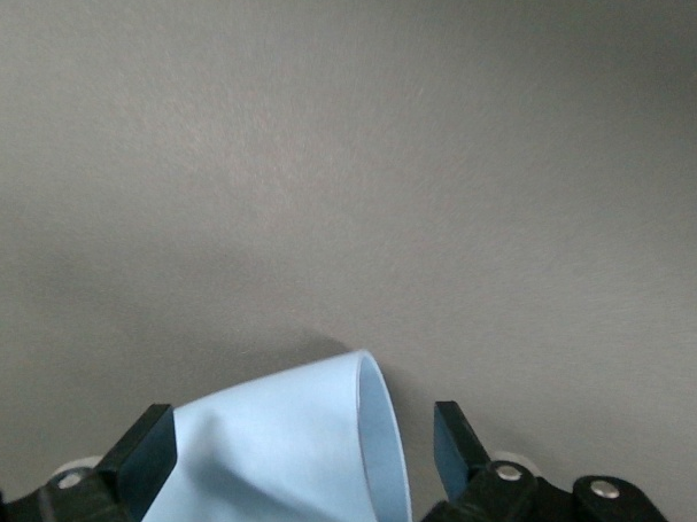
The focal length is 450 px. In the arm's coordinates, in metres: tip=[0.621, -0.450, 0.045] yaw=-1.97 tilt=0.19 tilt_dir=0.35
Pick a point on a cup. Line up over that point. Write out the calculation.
Cup: pixel (273, 459)
Where the gripper would land: (306, 432)
Gap right in the picture ≈ -0.006 m
Gap up in the picture ≈ -0.002 m
Picture right, in the arm's axes = (cos(yaw), sin(yaw)) = (cos(-1.97), sin(-1.97)) = (-0.389, -0.921)
Picture up, in the arm's axes = (-sin(yaw), cos(yaw)) = (0.921, -0.389)
Move = gap right * picture right + gap up * picture up = -0.006 * (-0.389, -0.921) + (-0.002) * (0.921, -0.389) = (0.000, 0.006) m
Target = tip + move = (0.621, -0.450) + (0.000, 0.006) = (0.621, -0.444) m
Length of the move = sqrt(0.000^2 + 0.006^2) = 0.006 m
Lined up before moving (within 0.02 m)? 0.006 < 0.02, so yes
